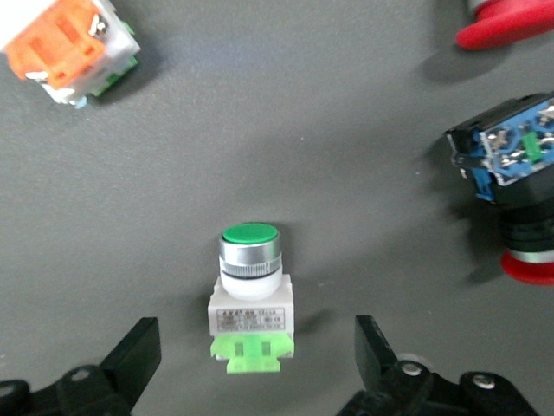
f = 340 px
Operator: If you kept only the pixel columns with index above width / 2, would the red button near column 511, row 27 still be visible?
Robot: yes
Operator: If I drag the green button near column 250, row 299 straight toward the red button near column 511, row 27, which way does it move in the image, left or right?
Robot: right
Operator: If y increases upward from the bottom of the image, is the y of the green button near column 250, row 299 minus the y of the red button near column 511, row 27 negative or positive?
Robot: negative
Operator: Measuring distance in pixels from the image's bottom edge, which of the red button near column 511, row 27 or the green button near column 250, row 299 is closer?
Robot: the green button
